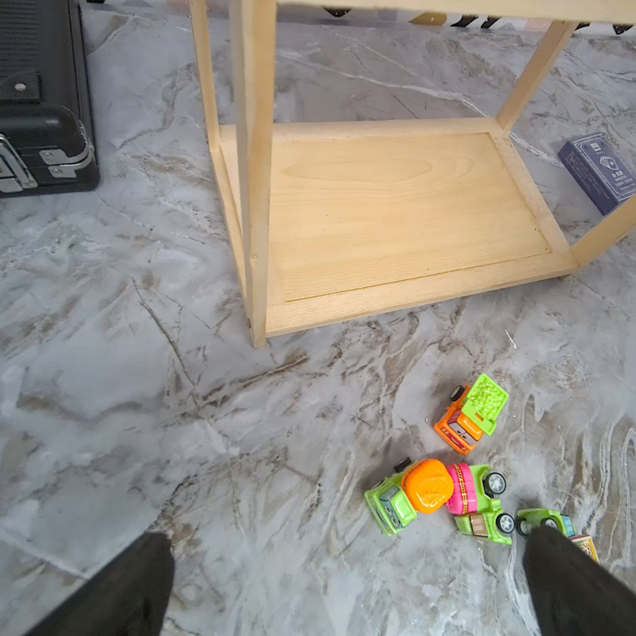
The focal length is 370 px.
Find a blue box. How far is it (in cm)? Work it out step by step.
Pixel: (596, 166)
Edges: (579, 184), (618, 154)
Size in pixels = sqrt((618 - 579)^2 + (184 - 154)^2) = 49 px
Actual size: about 5.8 cm
Depth = focal length * actual size / size in pixels = 370 * 5.8 / 49 = 43.8 cm
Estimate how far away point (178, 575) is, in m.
0.21
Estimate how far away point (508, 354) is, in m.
0.32
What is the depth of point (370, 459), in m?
0.26
